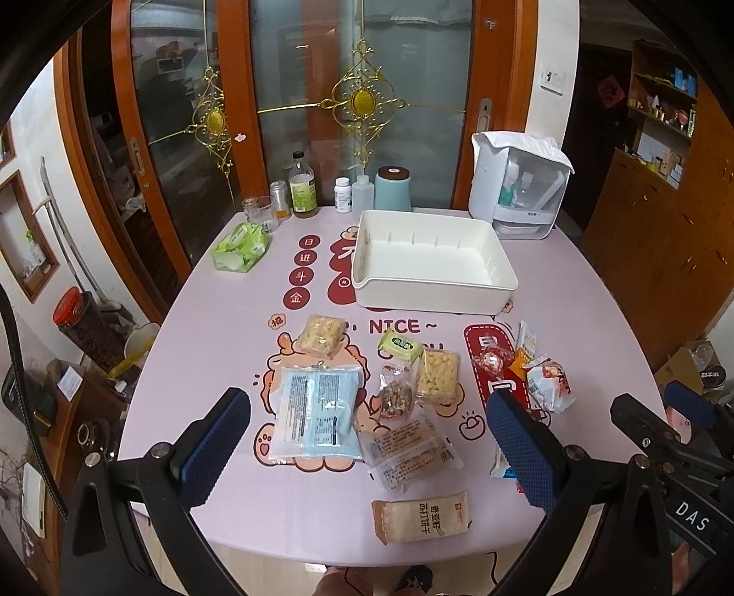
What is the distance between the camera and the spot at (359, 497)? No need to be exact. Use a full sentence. The distance between the lens and the spot at (359, 497) is 32 cm.
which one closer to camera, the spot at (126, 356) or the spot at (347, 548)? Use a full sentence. Comparing the spot at (126, 356) with the spot at (347, 548), the nearer to the camera is the spot at (347, 548).
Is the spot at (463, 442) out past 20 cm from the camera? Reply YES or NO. YES.
